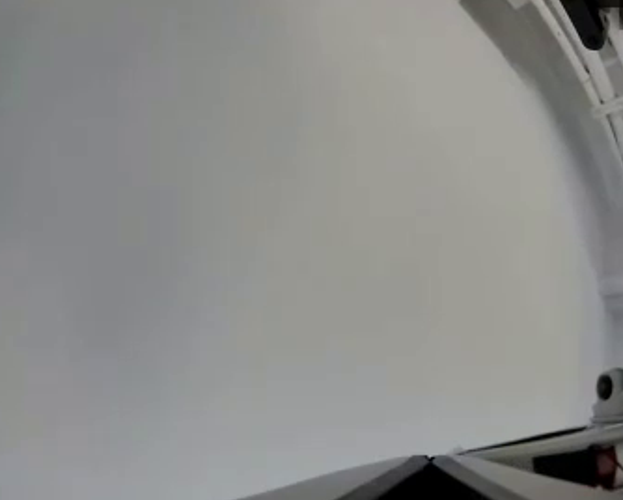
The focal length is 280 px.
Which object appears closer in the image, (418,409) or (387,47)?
(418,409)

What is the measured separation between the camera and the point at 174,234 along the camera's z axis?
0.461 metres

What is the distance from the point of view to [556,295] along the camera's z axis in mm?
897

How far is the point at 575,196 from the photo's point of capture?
49.57 inches

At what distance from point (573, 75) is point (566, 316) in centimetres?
195.1

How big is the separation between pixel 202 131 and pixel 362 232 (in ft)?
1.154

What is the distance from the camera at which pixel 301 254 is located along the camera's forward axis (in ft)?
1.729

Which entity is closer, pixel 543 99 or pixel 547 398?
pixel 547 398

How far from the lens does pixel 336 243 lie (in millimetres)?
559

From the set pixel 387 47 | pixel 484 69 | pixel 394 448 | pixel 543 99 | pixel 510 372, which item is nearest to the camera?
pixel 394 448

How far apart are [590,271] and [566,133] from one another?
1.037 metres

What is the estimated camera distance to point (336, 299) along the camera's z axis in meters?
0.528

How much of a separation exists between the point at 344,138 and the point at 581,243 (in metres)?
1.571

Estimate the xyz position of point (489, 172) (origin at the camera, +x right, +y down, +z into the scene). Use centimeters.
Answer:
(58.5, -29.7, 84.4)

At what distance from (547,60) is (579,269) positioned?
173.3 centimetres

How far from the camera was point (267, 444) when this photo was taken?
1.360 feet

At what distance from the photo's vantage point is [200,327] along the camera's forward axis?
43.8cm

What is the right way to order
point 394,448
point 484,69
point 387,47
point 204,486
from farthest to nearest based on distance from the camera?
1. point 484,69
2. point 387,47
3. point 394,448
4. point 204,486

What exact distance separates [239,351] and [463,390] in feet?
1.791

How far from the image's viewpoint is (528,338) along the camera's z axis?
74.4 cm

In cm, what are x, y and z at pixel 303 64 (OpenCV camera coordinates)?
(-4.3, -42.5, 63.9)

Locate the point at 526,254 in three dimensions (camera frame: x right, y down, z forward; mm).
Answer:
(781, -14, 843)

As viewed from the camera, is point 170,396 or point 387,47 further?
point 387,47
